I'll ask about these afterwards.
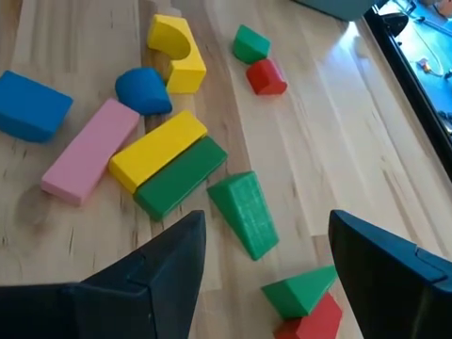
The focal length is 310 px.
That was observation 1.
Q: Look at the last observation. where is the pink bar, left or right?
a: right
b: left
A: b
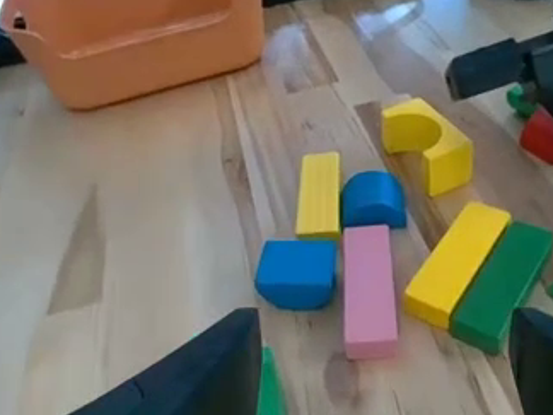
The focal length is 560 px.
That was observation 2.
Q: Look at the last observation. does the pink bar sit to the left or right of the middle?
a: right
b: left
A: a
